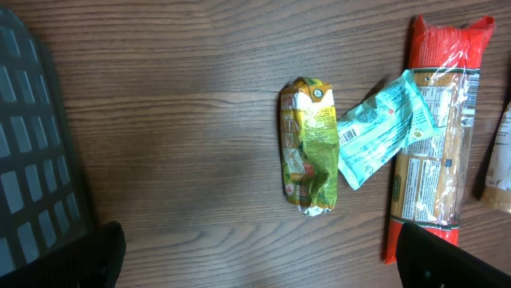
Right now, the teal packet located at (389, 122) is two hundred fifty-four millimetres from the gripper tips.
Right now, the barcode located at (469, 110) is three hundred twenty millimetres from the gripper tips.
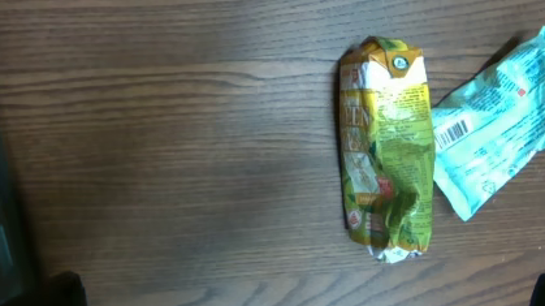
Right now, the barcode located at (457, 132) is two hundred thirty-one millimetres from the gripper tips.
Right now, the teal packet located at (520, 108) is two hundred sixty millimetres from the gripper tips.
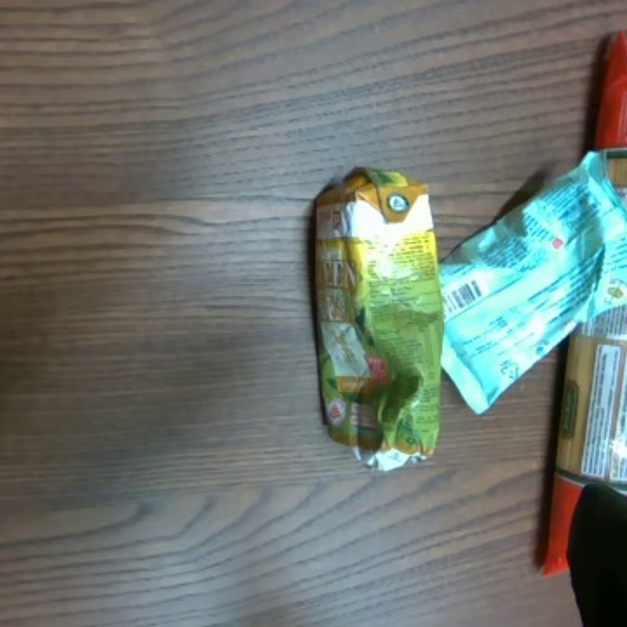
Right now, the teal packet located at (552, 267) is two hundred fifty-four millimetres from the gripper tips.
